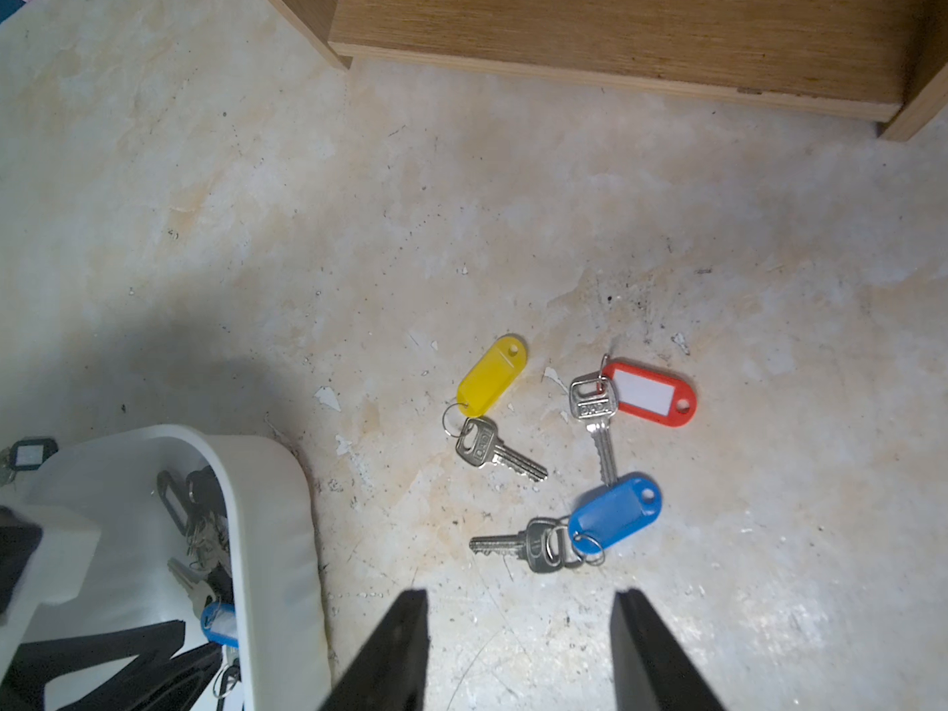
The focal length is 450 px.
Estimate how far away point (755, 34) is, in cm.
20.3
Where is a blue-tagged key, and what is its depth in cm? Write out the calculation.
Position in the image: (623, 509)
Edges: (572, 542), (658, 486)
Apparent span = √((658 - 572)² + (542 - 486)²) = 103 px
Actual span ≈ 4.9 cm
Depth = focal length · actual span / apparent span = 450 · 4.9 / 103 = 21.4 cm
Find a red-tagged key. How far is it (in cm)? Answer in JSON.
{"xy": [658, 395], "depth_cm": 22.0}
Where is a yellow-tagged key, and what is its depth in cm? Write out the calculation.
Position in the image: (498, 367)
Edges: (461, 410), (521, 341)
Apparent span = √((521 - 461)² + (410 - 341)²) = 91 px
Actual span ≈ 4.9 cm
Depth = focal length · actual span / apparent span = 450 · 4.9 / 91 = 24.2 cm
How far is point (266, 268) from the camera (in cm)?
30.1
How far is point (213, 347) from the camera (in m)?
0.31
